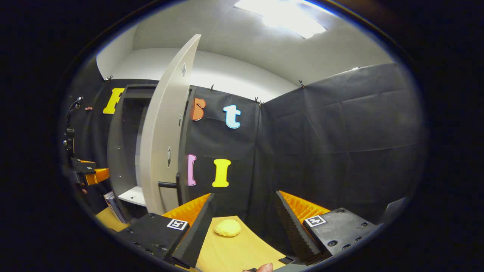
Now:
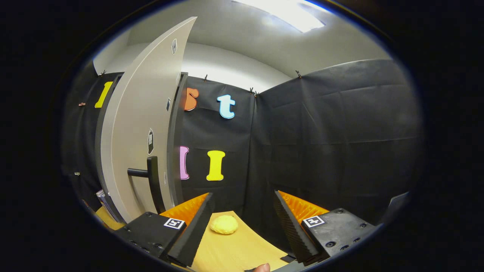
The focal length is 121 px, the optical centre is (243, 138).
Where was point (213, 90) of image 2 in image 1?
[219, 100]
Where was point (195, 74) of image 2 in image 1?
[202, 84]
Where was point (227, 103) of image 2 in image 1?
[233, 113]
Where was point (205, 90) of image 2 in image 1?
[211, 101]
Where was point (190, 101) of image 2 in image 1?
[197, 111]
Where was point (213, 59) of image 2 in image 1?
[219, 69]
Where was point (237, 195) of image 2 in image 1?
[241, 201]
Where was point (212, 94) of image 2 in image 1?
[218, 104]
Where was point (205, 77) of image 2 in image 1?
[212, 87]
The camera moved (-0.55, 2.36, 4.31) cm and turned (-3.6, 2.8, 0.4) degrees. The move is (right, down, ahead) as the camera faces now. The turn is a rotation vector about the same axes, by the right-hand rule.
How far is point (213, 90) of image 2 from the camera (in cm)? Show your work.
Same point in image 1: (219, 100)
Lens distortion: too large to triangulate
Estimated depth ≈ 103.1 cm
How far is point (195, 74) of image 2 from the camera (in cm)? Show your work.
Same point in image 1: (202, 84)
Lens distortion: too large to triangulate
Estimated depth ≈ 100.1 cm
